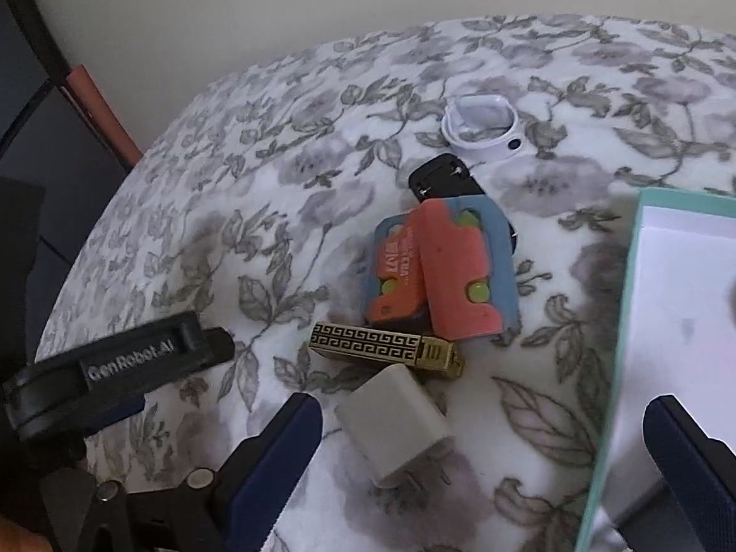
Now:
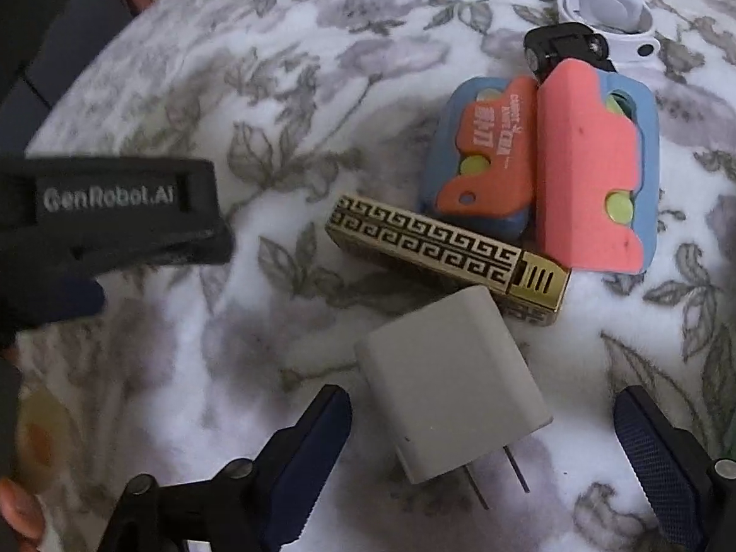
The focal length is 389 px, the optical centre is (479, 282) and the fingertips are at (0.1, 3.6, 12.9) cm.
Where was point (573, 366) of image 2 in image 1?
[476, 402]
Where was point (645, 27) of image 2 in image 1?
[512, 122]
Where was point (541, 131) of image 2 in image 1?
[421, 254]
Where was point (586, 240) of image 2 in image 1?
[456, 320]
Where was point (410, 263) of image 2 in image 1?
[361, 358]
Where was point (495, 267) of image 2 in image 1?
[406, 350]
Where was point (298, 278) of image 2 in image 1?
[302, 379]
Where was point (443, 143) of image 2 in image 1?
[369, 275]
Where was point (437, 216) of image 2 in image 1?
[370, 326]
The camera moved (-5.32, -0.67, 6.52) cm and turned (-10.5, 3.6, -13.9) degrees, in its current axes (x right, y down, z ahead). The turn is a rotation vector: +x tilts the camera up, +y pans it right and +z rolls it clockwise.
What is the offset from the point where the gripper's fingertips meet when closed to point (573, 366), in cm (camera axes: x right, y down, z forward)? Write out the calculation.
Match in image 1: (476, 402)
Lens distortion: small
With the camera's turn undone = (476, 402) rotated by (10.5, -3.6, 13.9) degrees = (433, 321)
Parallax in x = 433 - 573 = -140 px
Pixels from centre = 433 - 479 = -46 px
Depth = (focal length × move right - pixels from centre × move ahead) / parallax = (389 × (-5.32) - (-46) × 6.52) / (-140) = (-2069.48 - (-299.92)) / (-140) = -1769.56 / (-140) = 12.6 cm
Right of the camera = (x - centre x) × depth / focal length = (573 - 479) × 12.6 / 389 = 3.0 cm
Down from the camera = (y - centre y) × depth / focal length = (366 - 282) × 12.6 / 389 = 2.7 cm
Offset = (right, down, depth) - fingertips = (3.0, 2.7, 12.6) - (0.1, 3.6, 12.9) = (2.9, -0.9, -0.3) cm
If I closed now, would that point be between the fingertips? maybe
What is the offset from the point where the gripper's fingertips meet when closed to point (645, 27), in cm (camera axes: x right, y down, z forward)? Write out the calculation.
Match in image 1: (512, 122)
Lens distortion: too large to triangulate
Estimated depth ≈ 16.8 cm
Right of the camera ≈ 9.3 cm
Down from the camera ≈ -14.2 cm
Offset = (right, down, depth) - fingertips = (9.3, -14.2, 16.8) - (0.1, 3.6, 12.9) = (9.2, -17.8, 3.9) cm
If I closed now, would that point be between the fingertips? no
